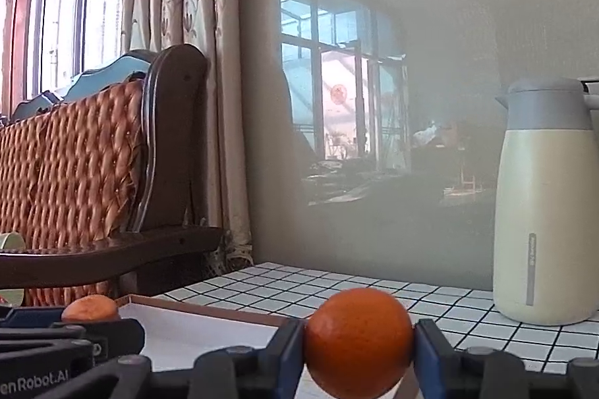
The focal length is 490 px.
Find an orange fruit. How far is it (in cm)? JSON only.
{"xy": [358, 338], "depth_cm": 12.6}
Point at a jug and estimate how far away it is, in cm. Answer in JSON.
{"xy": [549, 249], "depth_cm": 49.6}
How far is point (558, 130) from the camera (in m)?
0.49
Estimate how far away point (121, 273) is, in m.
0.68
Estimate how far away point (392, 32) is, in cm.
72.4
